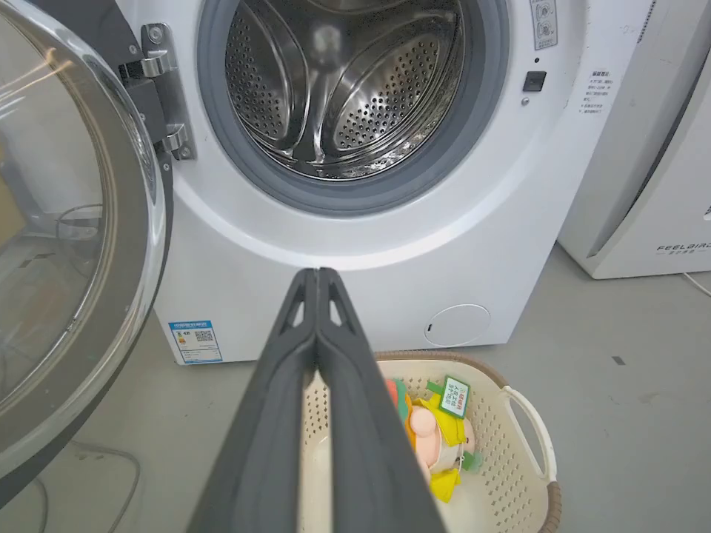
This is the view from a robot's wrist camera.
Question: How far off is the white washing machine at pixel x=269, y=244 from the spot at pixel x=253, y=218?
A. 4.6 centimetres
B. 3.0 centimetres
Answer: A

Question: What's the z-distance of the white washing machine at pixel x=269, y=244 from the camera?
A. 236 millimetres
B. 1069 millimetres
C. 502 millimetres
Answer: C

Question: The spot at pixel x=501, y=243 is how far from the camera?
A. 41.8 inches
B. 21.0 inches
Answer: B

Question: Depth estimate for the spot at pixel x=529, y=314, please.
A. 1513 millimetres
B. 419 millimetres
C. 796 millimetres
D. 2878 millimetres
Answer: C

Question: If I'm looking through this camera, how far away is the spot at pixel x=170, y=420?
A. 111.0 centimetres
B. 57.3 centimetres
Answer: B

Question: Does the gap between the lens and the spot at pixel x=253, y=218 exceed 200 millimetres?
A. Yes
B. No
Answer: A

